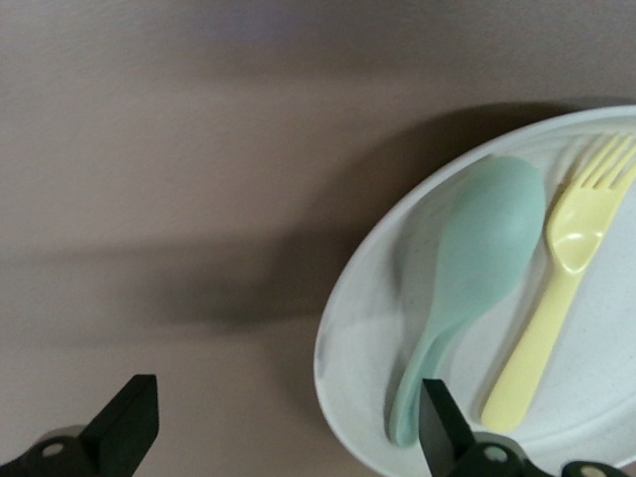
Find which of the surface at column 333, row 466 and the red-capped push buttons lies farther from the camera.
No red-capped push buttons in view.
Where in the image can you see an off-white round plate?
column 623, row 346
